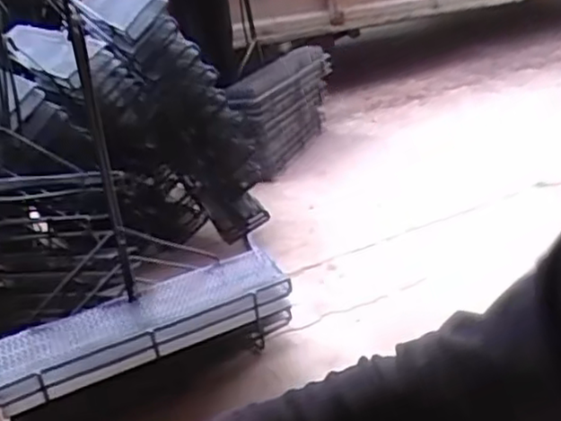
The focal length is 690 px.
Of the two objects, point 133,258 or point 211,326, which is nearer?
point 211,326

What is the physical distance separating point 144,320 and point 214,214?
0.922 meters

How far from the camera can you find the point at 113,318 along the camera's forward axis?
1457 mm

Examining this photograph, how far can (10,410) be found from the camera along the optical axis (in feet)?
4.454

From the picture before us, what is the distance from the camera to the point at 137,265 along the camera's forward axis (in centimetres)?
162.2

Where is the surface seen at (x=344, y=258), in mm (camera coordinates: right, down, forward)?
(188, 140, 2019)

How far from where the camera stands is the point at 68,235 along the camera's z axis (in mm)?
1707

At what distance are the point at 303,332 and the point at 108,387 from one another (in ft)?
1.645

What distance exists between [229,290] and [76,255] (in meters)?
0.426

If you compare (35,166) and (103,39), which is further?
(103,39)

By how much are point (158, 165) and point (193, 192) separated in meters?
0.200

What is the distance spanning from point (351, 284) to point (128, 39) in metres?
0.943

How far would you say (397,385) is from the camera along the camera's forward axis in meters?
0.386

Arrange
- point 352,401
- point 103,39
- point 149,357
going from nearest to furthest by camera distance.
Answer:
1. point 352,401
2. point 149,357
3. point 103,39

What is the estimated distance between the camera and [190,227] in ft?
7.593

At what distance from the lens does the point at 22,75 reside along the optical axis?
6.404 feet

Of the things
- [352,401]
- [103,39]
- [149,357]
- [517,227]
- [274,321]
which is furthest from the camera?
[517,227]

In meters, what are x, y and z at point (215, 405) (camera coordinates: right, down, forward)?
(-0.152, 0.461, 1.655)

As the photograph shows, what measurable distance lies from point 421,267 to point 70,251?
3.008 ft

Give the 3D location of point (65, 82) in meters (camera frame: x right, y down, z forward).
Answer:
(-0.613, -0.368, 1.978)

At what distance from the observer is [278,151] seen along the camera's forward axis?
8.847ft

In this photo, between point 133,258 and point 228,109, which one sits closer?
point 133,258

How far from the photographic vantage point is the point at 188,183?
225.8 cm
